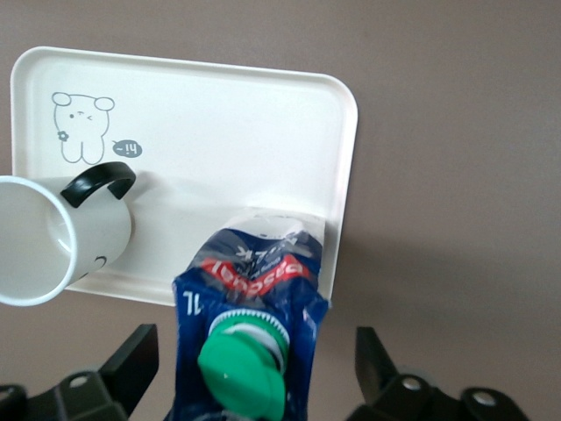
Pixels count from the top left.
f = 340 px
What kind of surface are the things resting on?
They are on a plain, smooth, brownish-grey surface.

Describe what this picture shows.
A white tray with a simple cartoon animal drawn on it lies on a brownish surface, with a white mug with a black handle at its left edge. A mostly blue carton with a green screw cap and a red band is in front, overlapping the tray. Black gripper fingers show at the bottom on both sides of the carton.

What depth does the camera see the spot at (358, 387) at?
0.332 m

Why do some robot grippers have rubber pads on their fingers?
Rubber adds friction, so the gripper can hold things without them slipping.

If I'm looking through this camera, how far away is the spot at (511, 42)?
0.274 m

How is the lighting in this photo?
It is soft and somewhat dim, with faint, blurry shadows on the surface.

